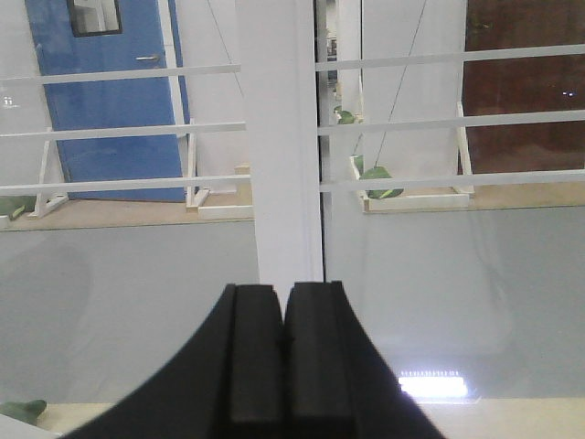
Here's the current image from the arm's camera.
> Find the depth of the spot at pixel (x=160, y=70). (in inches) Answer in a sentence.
The spot at pixel (x=160, y=70) sits about 21.2 inches away.
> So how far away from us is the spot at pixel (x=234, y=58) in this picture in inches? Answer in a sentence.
It's 19.2 inches away.
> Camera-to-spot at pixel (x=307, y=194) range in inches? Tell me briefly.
Estimated at 19.9 inches.
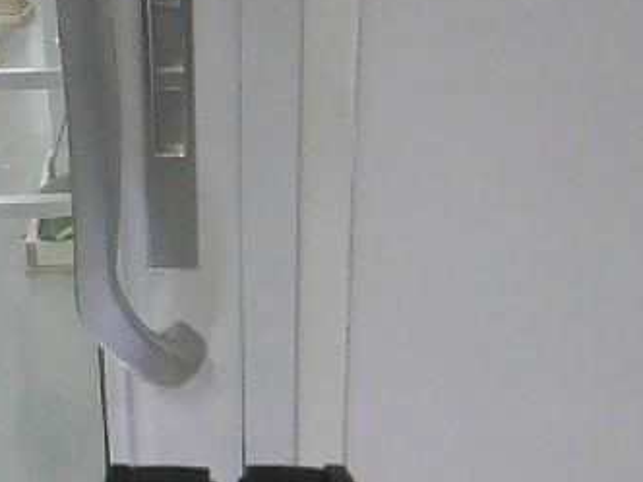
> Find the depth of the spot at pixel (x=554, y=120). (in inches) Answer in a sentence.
The spot at pixel (x=554, y=120) sits about 20.7 inches away.
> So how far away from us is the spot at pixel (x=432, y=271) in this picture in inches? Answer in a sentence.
It's 21.4 inches away.
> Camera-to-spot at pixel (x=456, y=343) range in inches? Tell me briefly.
Estimated at 22.1 inches.
